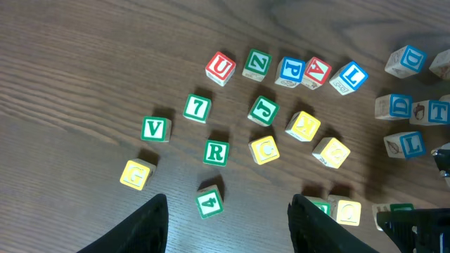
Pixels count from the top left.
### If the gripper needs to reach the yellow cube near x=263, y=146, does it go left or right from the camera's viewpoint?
right

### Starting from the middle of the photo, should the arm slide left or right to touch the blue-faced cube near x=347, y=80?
right

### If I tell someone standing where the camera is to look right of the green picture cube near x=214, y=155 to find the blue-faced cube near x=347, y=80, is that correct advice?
yes

